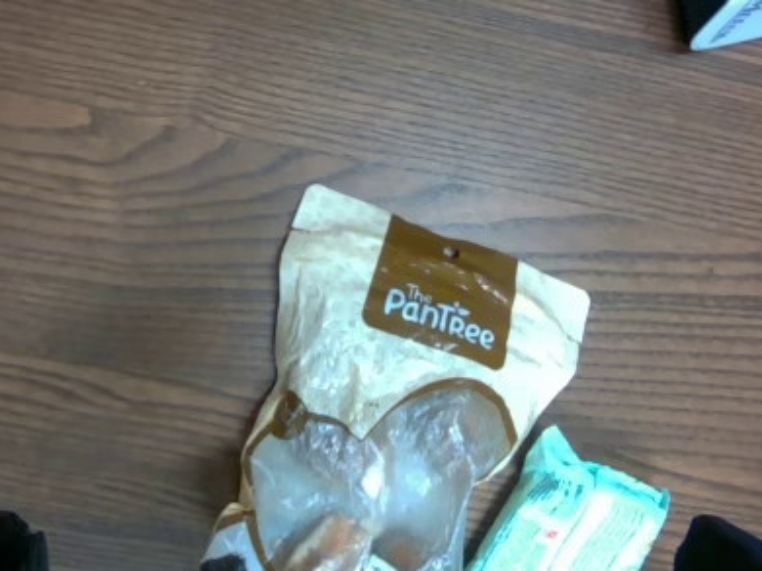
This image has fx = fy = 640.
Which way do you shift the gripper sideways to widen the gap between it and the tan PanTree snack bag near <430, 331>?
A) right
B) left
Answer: B) left
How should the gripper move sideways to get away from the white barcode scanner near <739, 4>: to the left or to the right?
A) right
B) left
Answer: B) left
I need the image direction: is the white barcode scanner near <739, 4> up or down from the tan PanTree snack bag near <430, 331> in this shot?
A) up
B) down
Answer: A) up
